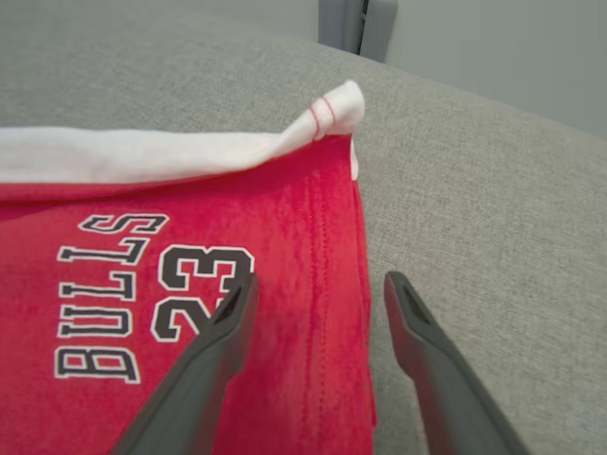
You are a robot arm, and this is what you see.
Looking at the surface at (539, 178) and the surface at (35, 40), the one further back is the surface at (35, 40).
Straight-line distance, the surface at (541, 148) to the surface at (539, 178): 2.3 cm.
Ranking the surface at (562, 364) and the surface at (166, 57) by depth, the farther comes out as the surface at (166, 57).
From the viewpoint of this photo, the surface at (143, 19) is 22.0 cm away.
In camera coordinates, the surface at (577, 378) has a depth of 10.3 cm.
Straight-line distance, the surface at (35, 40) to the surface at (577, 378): 34.2 cm.
